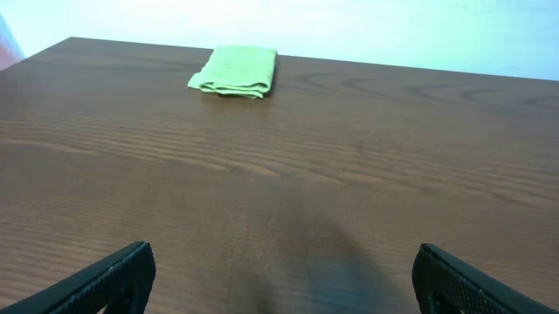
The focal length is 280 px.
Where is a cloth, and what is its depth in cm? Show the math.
Pixel: (236, 73)
Edge pixels: (205, 65), (273, 74)
Size in pixels = √((273 − 205)² + (74 − 65)²) = 69 px
Actual size ≈ 11.5 cm
Depth = focal length × actual size ÷ size in pixels = 280 × 11.5 ÷ 69 = 46.7 cm
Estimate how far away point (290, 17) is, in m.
0.57
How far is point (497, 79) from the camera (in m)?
0.55
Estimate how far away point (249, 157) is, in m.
0.35
